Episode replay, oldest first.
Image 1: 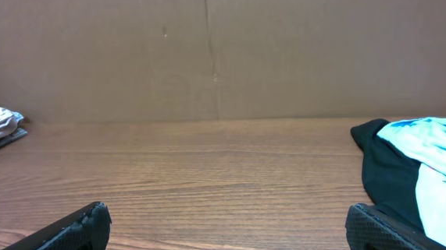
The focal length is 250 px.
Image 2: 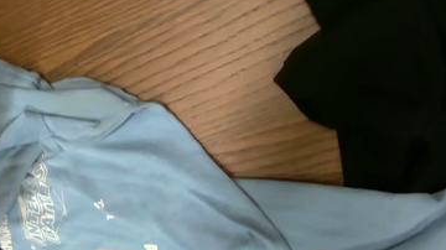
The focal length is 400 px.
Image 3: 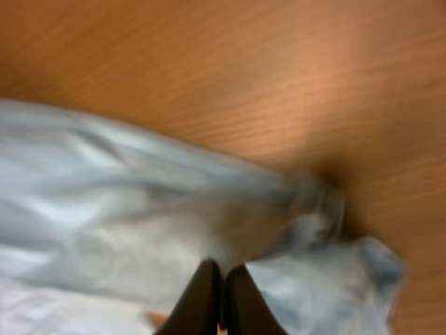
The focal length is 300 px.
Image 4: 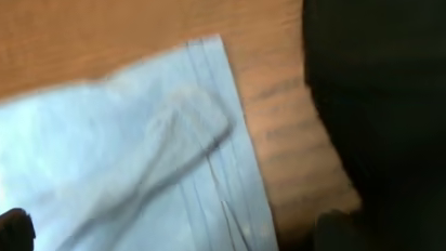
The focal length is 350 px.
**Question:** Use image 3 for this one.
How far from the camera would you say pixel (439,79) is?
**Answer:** Relative to the camera, pixel (439,79) sits at a depth of 21.1 cm.

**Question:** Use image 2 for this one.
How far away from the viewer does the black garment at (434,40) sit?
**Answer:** The depth of the black garment at (434,40) is 28.3 cm.

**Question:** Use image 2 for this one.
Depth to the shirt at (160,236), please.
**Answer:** Looking through the camera, the shirt at (160,236) is about 36.3 cm away.

